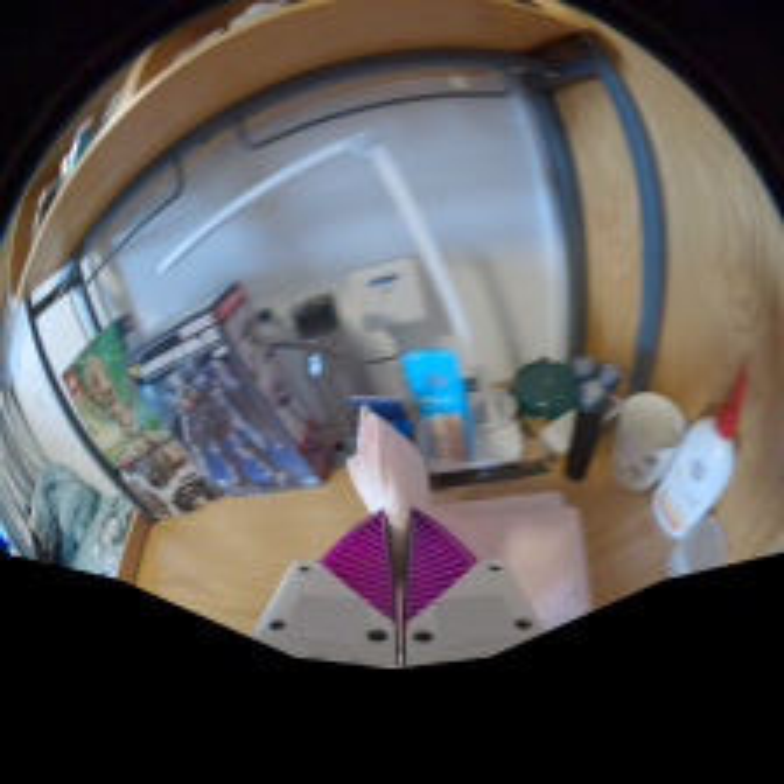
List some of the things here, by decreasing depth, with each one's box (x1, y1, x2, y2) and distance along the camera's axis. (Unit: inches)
1. dark green round container: [511, 357, 578, 420], 16.9 in
2. white box: [350, 259, 427, 329], 15.9 in
3. model kit box: [126, 284, 326, 494], 12.1 in
4. folded pink cloth: [441, 497, 592, 630], 10.0 in
5. black marker: [567, 382, 606, 480], 9.7 in

